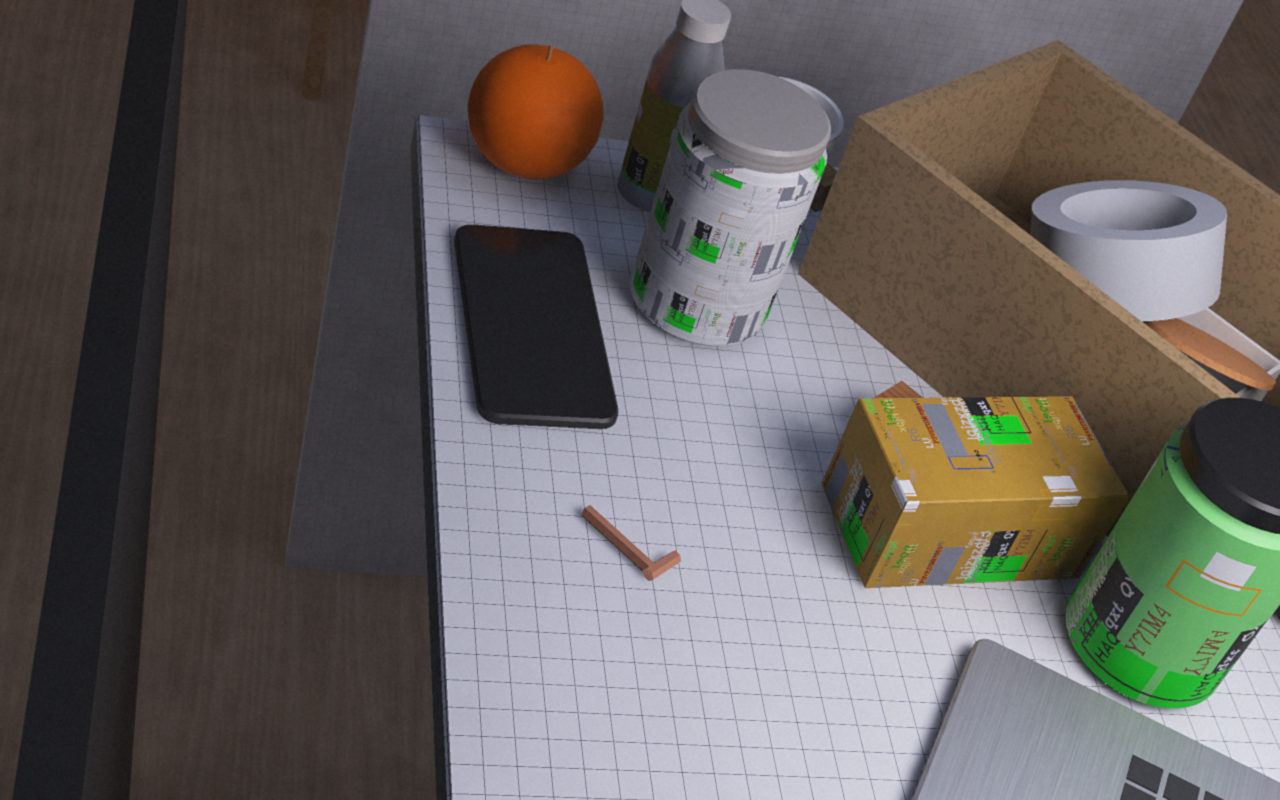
> Which is at less depth: the hex key at (629, 547) or the bottle at (671, 94)?
[A] the hex key [B] the bottle
A
> Camera-wise, the surface at (413, 373) or the box at (971, 490), which is closer?
[A] the surface at (413, 373) [B] the box at (971, 490)
B
> I want to know how far the surface at (1085, 672) is from the camera.
[A] 42.2 cm [B] 92.2 cm
B
> Could you check which is nearer to the camera, the surface at (626, 129) or the surface at (1029, 151)?
[A] the surface at (626, 129) [B] the surface at (1029, 151)
B
> What depth would a depth sensor at the camera report for the surface at (218, 512)?
[A] 108.3 cm [B] 192.7 cm
B
> I'd like the distance from the camera to the surface at (1189, 699).
[A] 55.9 cm [B] 90.7 cm [C] 147.2 cm [D] 238.9 cm
B
